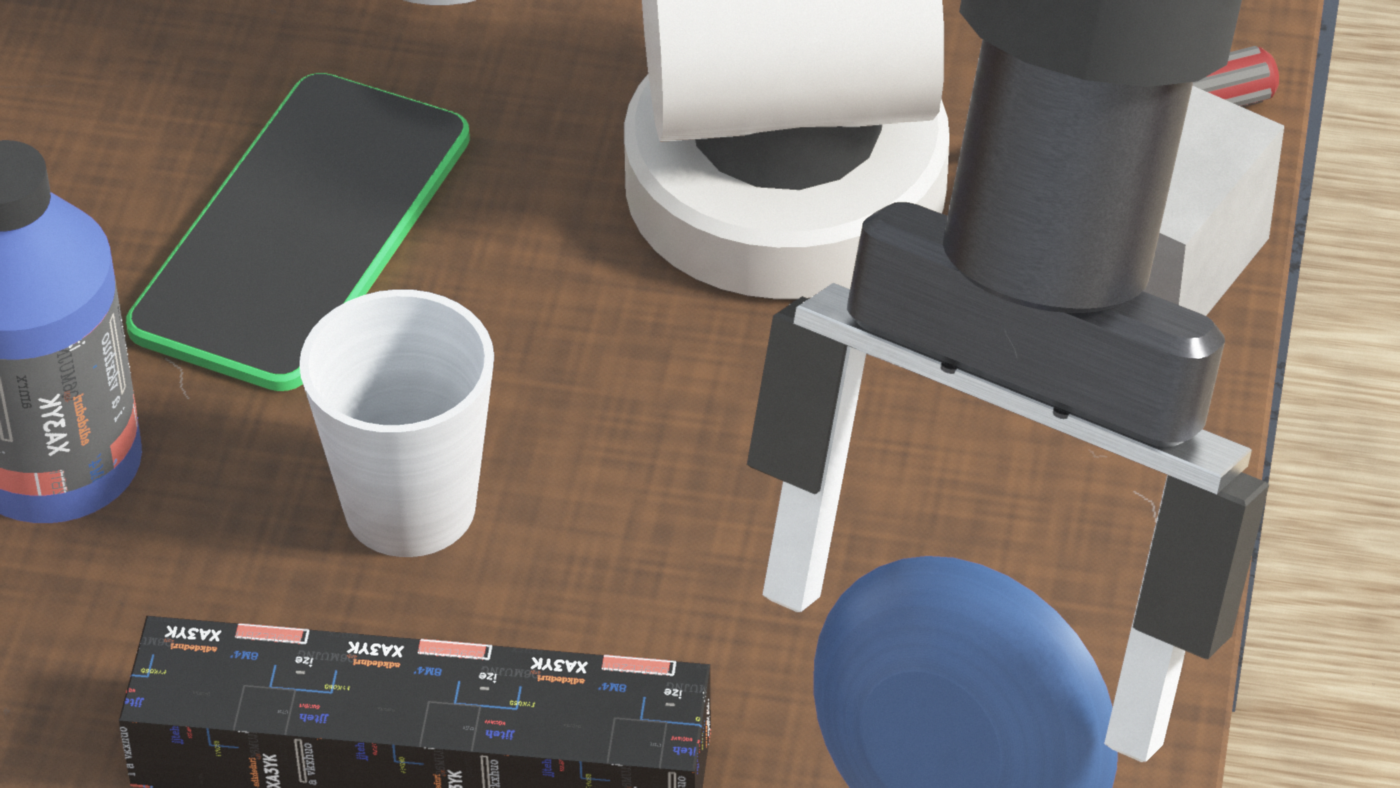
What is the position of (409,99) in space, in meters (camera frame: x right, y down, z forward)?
(-0.111, -0.113, 1.575)

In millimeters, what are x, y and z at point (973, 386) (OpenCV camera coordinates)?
(73, -2, 1099)

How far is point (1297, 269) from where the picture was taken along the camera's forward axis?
2148 mm

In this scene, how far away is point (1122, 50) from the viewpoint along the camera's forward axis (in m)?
1.019

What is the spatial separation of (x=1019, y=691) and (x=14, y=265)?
412 mm

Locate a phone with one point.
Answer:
(297, 228)

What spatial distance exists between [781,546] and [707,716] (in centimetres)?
21.3

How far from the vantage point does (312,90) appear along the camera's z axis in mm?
1578

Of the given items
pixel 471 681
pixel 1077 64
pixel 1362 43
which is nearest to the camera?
pixel 1077 64

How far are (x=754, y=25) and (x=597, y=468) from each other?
166mm

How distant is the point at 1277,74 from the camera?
61.83 inches

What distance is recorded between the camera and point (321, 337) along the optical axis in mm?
1401

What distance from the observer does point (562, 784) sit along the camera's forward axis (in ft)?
4.386

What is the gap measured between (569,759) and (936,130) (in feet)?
1.047

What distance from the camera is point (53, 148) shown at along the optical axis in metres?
1.570

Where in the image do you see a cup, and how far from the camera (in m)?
(401, 383), 1.436 m

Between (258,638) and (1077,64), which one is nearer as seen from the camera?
(1077,64)

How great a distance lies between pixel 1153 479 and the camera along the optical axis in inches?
57.23

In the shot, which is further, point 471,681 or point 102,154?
point 102,154
